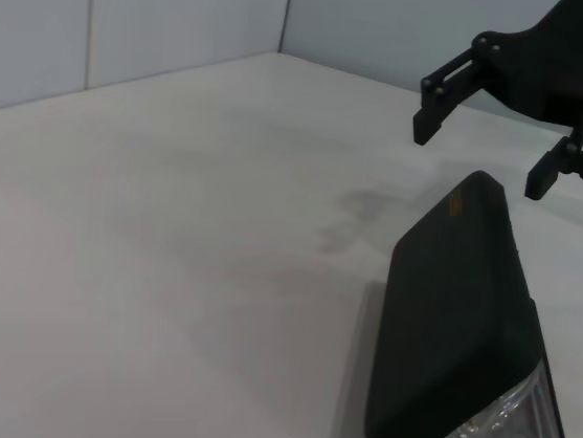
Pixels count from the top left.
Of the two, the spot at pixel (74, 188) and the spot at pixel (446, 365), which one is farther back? I'd go with the spot at pixel (74, 188).
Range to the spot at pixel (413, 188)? It's about 51.5 cm away.
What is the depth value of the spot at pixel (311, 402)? 26.5 cm.
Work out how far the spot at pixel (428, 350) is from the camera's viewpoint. It's roughly 22.8 cm from the lens.
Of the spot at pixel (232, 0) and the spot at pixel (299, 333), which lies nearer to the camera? Pretty sure it's the spot at pixel (299, 333).
